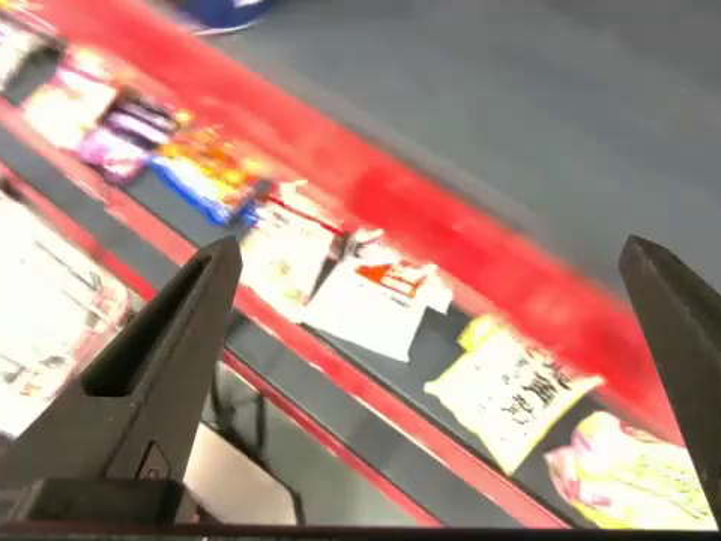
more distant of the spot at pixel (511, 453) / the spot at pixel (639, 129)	the spot at pixel (511, 453)
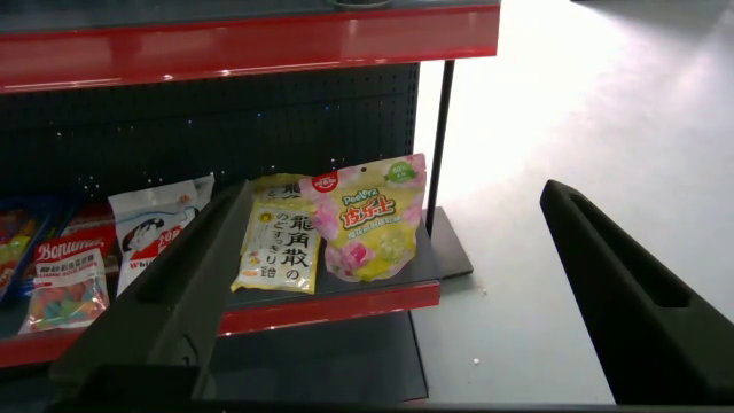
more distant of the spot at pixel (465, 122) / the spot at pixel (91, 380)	the spot at pixel (465, 122)
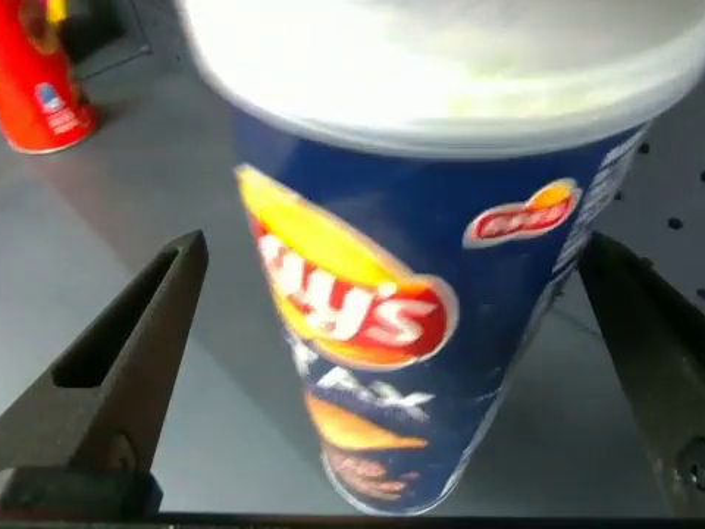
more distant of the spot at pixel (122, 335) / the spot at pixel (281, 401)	the spot at pixel (281, 401)
